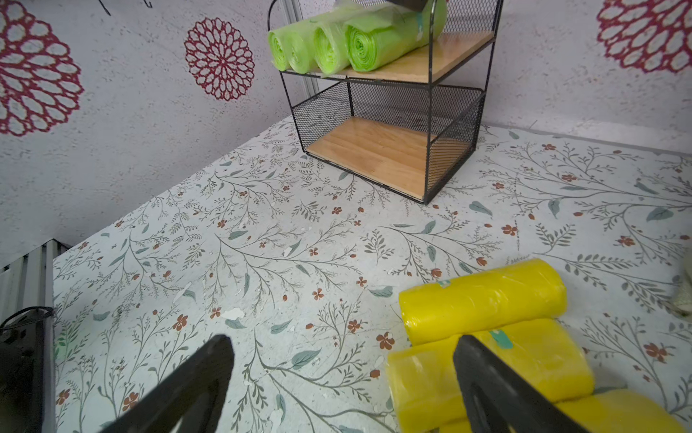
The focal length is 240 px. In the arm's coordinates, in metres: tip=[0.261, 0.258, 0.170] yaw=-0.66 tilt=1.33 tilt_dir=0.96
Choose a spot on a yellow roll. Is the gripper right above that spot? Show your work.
Yellow roll: pixel (524, 359)
Going straight down, the gripper lands: below the image
Error right in the image: about 0.106 m
Error up in the image: about 0.029 m
Image right, in the arm's axes = (cos(yaw), sin(yaw)) = (cos(-0.66), sin(-0.66)) = (0.790, -0.613)
Image up, in the arm's axes = (-sin(yaw), cos(yaw)) = (0.613, 0.790)
Move = error right * image right + error up * image up = 0.106 * (0.790, -0.613) + 0.029 * (0.613, 0.790) = (0.102, -0.042) m
New position = tip + move = (0.261, 0.258) + (0.102, -0.042) = (0.363, 0.216) m
Length of the move = sqrt(0.102^2 + (-0.042)^2) = 0.110 m
Lined up (within 0.02 m)? 0.110 >= 0.02, so no
